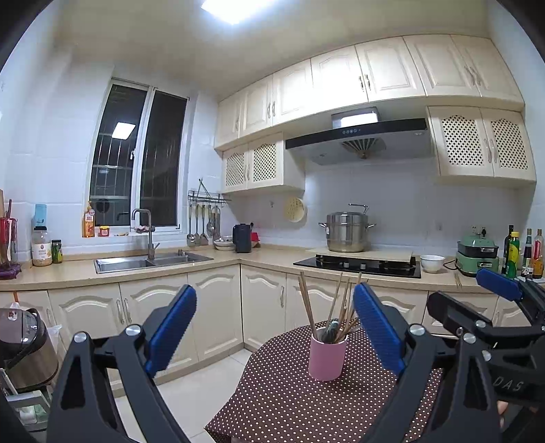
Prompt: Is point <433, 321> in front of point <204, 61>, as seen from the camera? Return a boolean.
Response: true

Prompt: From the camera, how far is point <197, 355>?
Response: about 113.8 cm

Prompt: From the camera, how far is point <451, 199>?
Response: about 104.0 cm

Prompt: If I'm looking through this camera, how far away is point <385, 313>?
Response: about 8.3 cm

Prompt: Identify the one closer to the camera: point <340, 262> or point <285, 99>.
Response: point <340, 262>

